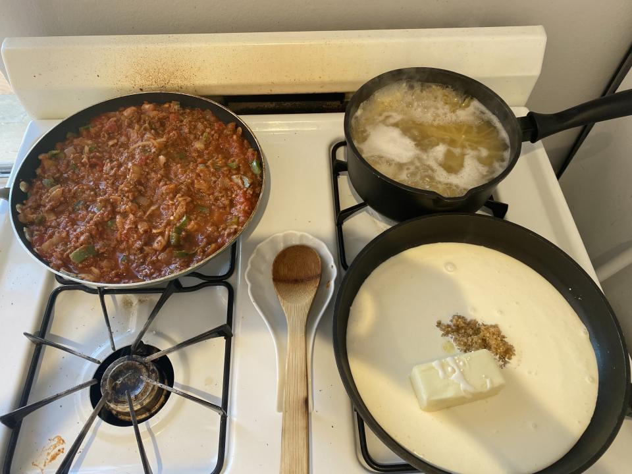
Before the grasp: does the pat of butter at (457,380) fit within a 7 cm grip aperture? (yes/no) Yes.
